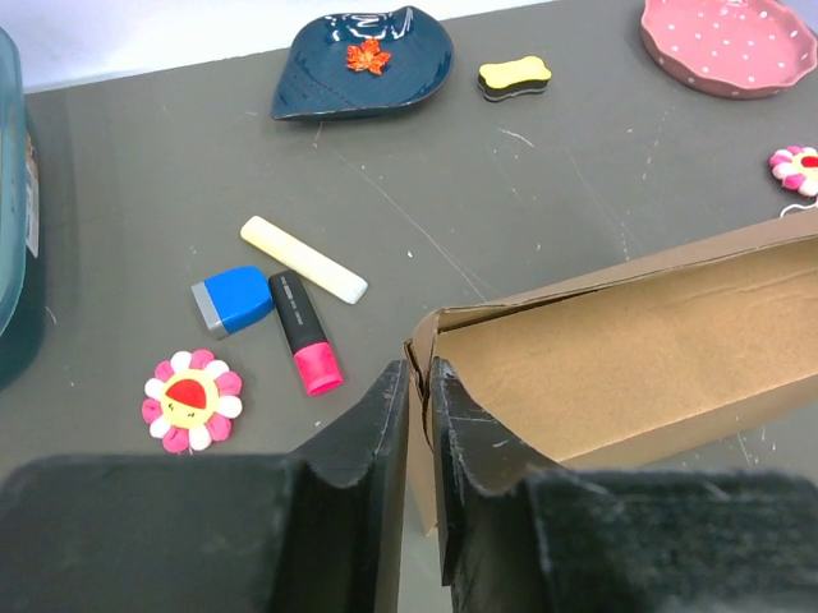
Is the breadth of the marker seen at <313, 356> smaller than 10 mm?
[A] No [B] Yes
A
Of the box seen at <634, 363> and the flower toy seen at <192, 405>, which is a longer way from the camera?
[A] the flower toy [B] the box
A
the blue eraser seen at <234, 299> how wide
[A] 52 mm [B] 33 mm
A
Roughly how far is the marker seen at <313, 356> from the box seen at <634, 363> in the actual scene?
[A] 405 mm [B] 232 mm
B
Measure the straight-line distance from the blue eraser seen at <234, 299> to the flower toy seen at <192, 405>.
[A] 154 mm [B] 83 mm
B
